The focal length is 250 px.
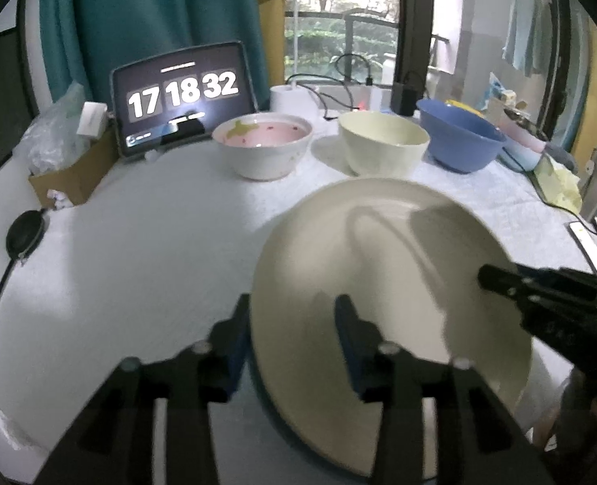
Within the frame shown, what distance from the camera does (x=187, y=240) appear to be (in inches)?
8.71

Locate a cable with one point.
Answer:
(25, 235)

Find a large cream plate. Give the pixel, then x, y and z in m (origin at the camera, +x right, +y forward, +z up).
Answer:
(395,262), at (0.068, 0.163, -0.014)

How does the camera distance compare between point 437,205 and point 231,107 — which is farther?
point 231,107

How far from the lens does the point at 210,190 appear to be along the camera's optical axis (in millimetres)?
277

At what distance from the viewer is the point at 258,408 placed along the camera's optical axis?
4.99 inches

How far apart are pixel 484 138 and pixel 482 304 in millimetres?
241

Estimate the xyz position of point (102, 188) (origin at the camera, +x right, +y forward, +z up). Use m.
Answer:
(-0.302, 0.289, 0.083)

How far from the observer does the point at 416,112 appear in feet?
1.50

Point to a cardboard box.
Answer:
[72, 173]

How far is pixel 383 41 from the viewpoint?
47.5 cm

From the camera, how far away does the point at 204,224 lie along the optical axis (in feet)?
0.77

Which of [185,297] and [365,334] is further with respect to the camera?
[185,297]

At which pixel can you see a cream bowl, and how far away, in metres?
(383, 144), 0.236 metres

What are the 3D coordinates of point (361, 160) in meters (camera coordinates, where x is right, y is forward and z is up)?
(0.073, 0.270, 0.095)

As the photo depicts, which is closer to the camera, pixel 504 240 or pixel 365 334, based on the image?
pixel 365 334

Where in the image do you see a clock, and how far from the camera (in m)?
[183, 95], 0.332 m

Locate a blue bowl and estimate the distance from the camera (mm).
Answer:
[460,140], 269 mm

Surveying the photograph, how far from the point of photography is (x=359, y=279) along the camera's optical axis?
0.15 m

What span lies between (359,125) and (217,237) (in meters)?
0.25

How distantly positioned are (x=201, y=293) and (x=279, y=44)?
44.9 cm

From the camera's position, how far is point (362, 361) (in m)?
0.07

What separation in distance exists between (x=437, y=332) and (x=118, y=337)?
0.23 metres
